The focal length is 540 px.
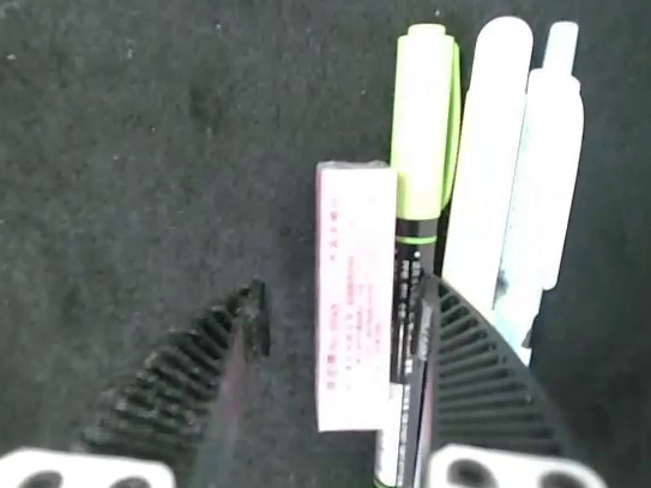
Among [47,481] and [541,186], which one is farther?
[541,186]

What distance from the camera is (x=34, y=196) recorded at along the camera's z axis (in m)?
0.13

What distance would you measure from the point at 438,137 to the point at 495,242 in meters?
0.03

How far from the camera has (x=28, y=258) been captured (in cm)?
13.0

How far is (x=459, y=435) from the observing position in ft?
0.28

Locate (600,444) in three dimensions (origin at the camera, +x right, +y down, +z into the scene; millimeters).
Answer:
(71, 52, 141)

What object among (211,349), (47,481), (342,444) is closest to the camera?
(47,481)

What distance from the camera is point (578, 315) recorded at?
5.18 inches

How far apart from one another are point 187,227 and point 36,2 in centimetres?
5.7

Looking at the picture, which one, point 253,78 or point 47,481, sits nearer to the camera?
point 47,481

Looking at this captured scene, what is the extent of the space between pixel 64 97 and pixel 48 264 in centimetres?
3.9

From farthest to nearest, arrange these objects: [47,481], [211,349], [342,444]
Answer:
1. [342,444]
2. [211,349]
3. [47,481]

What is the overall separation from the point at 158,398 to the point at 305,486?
69mm

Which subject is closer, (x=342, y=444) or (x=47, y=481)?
(x=47, y=481)

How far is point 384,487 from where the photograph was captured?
13.4cm

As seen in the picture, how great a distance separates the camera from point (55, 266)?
130 millimetres

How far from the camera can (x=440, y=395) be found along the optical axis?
0.09m

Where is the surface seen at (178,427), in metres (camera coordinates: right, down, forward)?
(-0.024, 0.030, 0.089)

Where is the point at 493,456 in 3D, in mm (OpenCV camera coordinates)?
(24, 30, 78)

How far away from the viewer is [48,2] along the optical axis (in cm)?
11.5

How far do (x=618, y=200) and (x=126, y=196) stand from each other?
0.371ft

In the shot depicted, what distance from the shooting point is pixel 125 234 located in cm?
12.8

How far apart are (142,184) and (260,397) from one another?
6.0 centimetres
